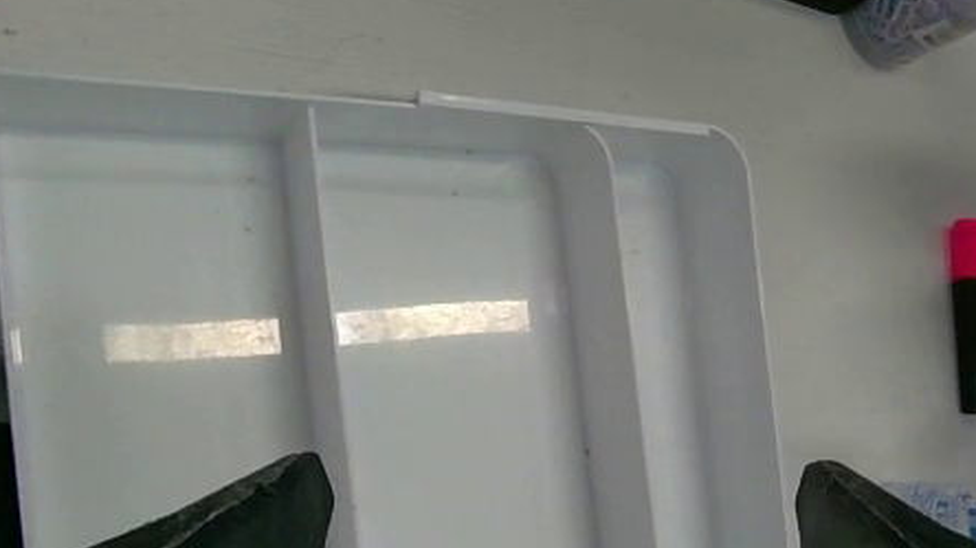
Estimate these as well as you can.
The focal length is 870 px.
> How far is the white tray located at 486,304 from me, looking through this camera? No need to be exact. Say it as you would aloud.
Twelve inches
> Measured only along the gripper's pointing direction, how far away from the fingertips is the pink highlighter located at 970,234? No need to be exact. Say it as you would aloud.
Eleven inches
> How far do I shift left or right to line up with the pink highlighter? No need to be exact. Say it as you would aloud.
Right: eight inches
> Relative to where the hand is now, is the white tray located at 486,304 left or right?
Left
